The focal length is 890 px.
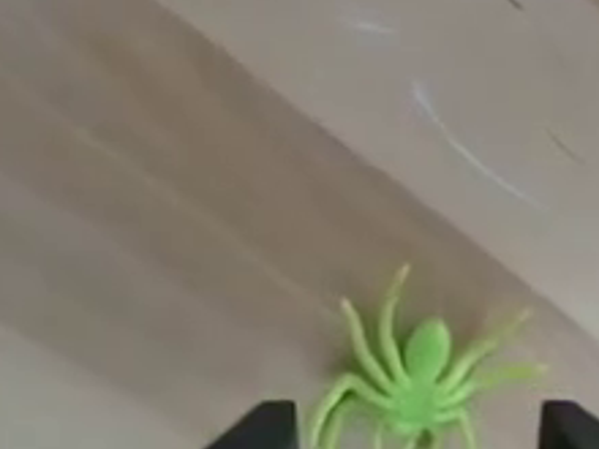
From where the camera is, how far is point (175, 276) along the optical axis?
0.115 m

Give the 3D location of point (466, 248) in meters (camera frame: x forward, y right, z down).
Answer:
(0.119, 0.023, 0.003)

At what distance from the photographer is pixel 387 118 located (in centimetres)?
11.4

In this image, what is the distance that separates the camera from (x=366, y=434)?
125 millimetres

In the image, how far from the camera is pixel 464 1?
11.1cm

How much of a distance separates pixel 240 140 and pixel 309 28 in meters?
0.016

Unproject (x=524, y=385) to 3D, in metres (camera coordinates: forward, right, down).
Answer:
(0.126, 0.033, 0.023)

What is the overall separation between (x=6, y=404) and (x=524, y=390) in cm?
7.1

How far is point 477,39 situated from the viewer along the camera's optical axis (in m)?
0.112

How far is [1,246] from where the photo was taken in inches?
4.40

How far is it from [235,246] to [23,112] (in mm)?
30

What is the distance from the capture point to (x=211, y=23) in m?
0.108

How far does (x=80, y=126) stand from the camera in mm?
109

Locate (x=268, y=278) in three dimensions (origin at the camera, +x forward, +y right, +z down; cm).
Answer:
(11.7, -0.4, 0.7)

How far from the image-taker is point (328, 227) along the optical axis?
0.381ft

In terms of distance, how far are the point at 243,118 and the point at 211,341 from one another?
0.098 feet

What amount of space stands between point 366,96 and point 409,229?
0.018 meters
